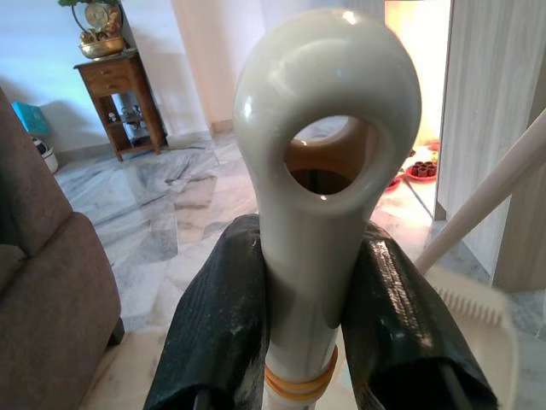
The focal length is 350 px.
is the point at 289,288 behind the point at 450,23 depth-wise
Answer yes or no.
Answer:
No
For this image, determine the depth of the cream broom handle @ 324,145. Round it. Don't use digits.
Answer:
Seven centimetres
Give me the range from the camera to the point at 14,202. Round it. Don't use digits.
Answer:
Seventy-nine centimetres
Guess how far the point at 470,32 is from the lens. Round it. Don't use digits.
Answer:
Ninety-two centimetres
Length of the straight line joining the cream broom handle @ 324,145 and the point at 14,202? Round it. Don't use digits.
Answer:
Ninety-five centimetres
